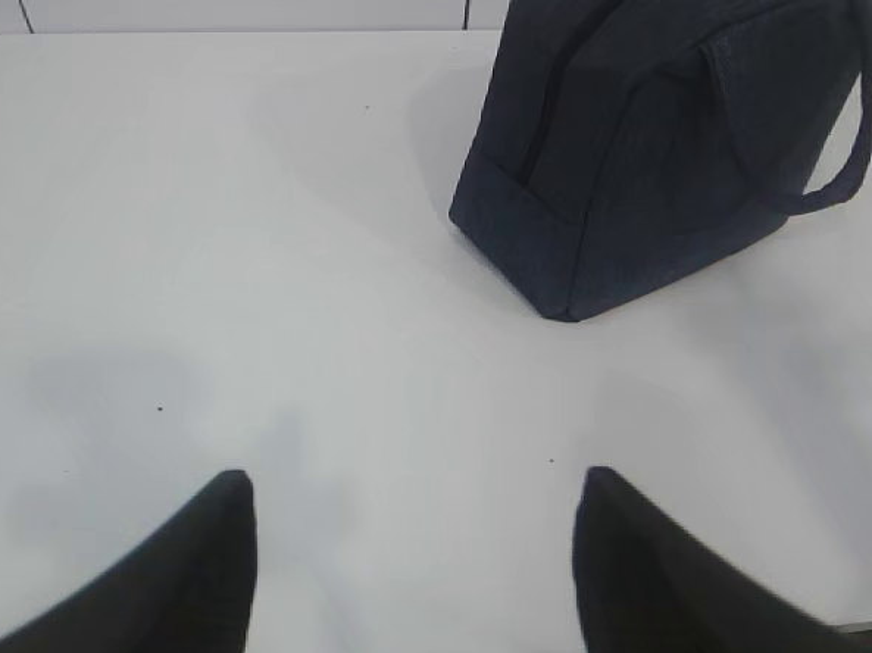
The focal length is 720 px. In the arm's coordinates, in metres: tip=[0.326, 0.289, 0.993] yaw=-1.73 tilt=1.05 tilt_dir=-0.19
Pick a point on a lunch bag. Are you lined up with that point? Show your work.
Lunch bag: pixel (652, 147)
Going straight down, the gripper lands: below the image
Offset right in the image ≈ 0.133 m
Offset up in the image ≈ 0.267 m
Image right, in the arm's axes = (cos(yaw), sin(yaw)) = (cos(-1.73), sin(-1.73)) = (-0.159, -0.987)
Image up, in the arm's axes = (-sin(yaw), cos(yaw)) = (0.987, -0.159)
Move = offset right × image right + offset up × image up = 0.133 × (-0.159, -0.987) + 0.267 × (0.987, -0.159) = (0.242, -0.174) m
New position = tip + move = (0.326, 0.289) + (0.242, -0.174) = (0.568, 0.115) m
Distance to move = √(0.242² + (-0.174)²) = 0.298 m
Lined up (within 0.02 m)? 0.298 ≥ 0.02, so no
